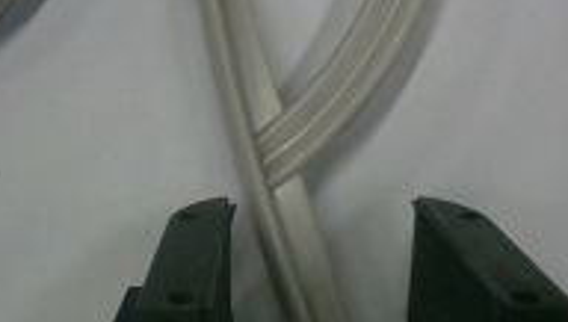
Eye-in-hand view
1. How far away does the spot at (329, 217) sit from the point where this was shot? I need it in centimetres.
11.1 centimetres.
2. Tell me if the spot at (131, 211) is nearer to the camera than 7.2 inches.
Yes.
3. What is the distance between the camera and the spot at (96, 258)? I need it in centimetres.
11.0 centimetres.
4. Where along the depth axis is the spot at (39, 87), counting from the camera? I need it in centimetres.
11.7 centimetres.
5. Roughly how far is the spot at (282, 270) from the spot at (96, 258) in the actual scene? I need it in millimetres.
33 millimetres.
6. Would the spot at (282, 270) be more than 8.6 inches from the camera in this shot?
No.
